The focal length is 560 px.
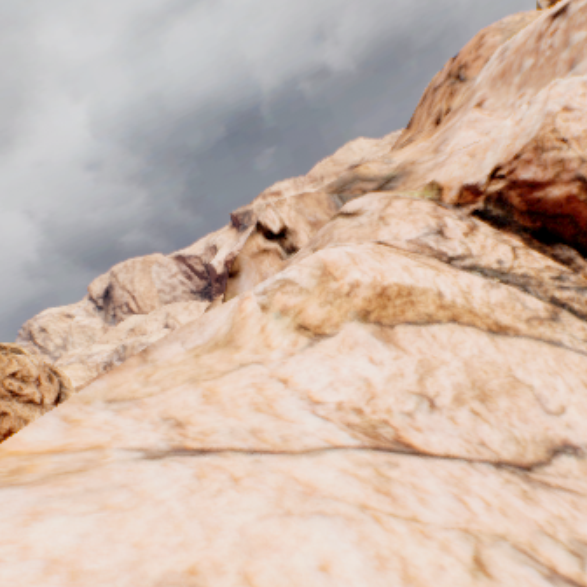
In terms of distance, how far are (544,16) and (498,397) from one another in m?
15.8

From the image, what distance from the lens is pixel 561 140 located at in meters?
12.6

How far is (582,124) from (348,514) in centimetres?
1126

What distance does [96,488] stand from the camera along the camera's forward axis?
4.61 meters

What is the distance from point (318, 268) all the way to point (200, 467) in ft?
15.8

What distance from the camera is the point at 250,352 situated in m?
8.28

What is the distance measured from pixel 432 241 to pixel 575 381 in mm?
4270

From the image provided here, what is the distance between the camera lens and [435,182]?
15.0m

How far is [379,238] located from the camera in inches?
515

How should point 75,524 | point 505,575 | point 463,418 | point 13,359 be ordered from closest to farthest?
point 75,524, point 505,575, point 463,418, point 13,359

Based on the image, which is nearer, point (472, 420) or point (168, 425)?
point (168, 425)

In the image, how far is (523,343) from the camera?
9.73 m

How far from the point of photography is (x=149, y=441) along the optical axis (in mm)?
5660

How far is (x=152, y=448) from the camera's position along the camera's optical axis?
5.50 meters

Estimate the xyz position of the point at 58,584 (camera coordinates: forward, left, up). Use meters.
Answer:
(3.41, 1.51, -1.87)

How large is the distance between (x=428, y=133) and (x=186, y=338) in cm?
1721

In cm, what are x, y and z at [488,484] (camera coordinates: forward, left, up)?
(611, -209, -209)

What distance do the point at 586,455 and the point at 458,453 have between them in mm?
2102

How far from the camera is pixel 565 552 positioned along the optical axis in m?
5.23

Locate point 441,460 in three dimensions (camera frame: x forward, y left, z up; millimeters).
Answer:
(6338, -1642, -1900)

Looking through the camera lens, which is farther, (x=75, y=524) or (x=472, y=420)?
(x=472, y=420)

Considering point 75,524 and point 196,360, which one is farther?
point 196,360

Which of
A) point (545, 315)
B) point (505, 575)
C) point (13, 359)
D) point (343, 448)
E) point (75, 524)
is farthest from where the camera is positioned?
point (13, 359)
